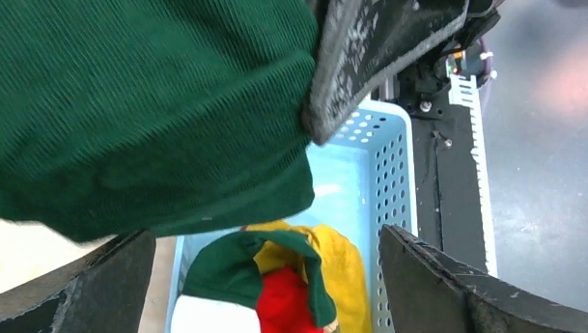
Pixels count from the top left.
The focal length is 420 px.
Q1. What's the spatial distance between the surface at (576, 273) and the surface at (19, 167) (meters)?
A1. Approximately 0.592 m.

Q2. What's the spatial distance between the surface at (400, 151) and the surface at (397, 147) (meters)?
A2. Approximately 0.007 m.

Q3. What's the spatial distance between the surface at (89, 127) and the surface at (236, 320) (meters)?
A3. Approximately 0.280 m.

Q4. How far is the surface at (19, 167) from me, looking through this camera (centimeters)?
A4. Approximately 7.5 cm.

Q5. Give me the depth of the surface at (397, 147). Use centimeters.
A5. Approximately 43.6 cm.

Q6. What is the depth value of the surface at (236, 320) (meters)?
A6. Approximately 0.324 m.

